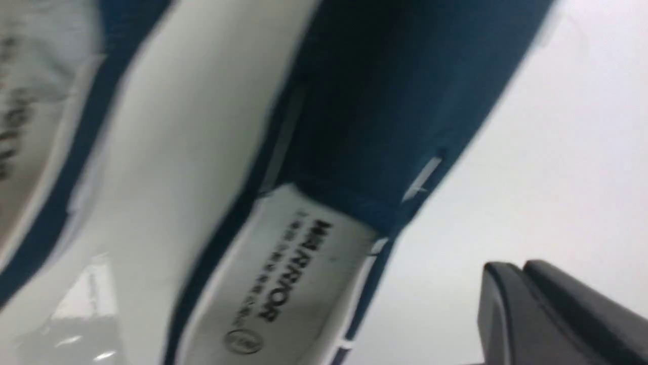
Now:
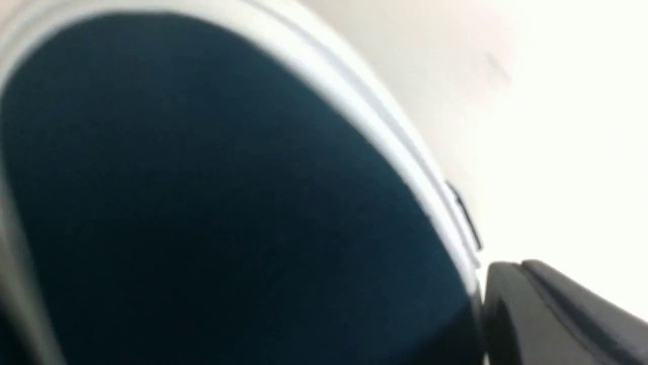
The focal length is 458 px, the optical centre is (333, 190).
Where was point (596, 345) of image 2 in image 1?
on the gripper
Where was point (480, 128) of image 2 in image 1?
out of view
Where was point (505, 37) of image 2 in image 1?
out of view
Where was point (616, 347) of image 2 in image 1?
on the gripper
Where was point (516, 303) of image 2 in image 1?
on the gripper
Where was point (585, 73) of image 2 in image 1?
out of view
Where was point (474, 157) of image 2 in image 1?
out of view
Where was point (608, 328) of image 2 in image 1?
on the gripper
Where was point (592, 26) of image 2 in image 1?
out of view
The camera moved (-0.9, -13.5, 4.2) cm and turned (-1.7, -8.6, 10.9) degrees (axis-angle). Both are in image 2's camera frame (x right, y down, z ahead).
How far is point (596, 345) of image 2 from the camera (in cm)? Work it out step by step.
Match in image 1: it moves with the camera, so can't triangulate
Depth by eye: about 8.0 cm
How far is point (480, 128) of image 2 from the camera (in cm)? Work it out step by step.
Match in image 1: out of view, so can't triangulate
Depth by eye: about 12.4 cm
